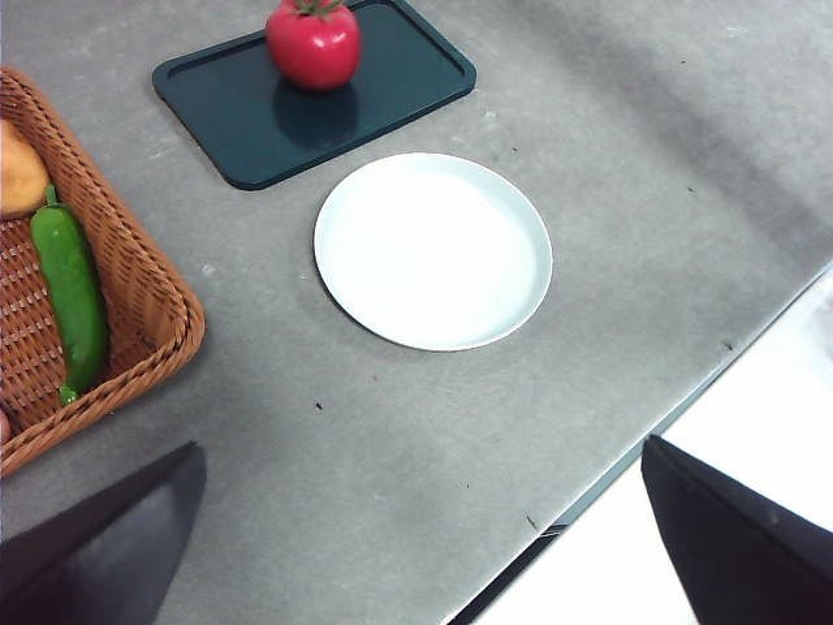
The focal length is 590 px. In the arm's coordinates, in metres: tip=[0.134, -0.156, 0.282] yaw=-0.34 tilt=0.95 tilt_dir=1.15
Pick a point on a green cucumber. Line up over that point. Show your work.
Green cucumber: at (73, 294)
Going straight down, the gripper lands at: (379, 617)
Offset right in the picture ≈ -0.203 m
Offset up in the picture ≈ 0.175 m
Picture right, in the arm's axes = (cos(yaw), sin(yaw)) = (cos(-0.34), sin(-0.34)) = (0.943, -0.333)
Picture up, in the arm's axes = (-sin(yaw), cos(yaw)) = (0.333, 0.943)
Move = offset right * picture right + offset up * picture up = -0.203 * (0.943, -0.333) + 0.175 * (0.333, 0.943) = (-0.133, 0.233) m
Goal = tip + move = (0.134, -0.156) + (-0.133, 0.233) = (0.001, 0.077) m
Length of the move = sqrt((-0.133)^2 + 0.233^2) = 0.268 m
Lined up before the move (within 0.02 m)? 0.268 >= 0.02, so no
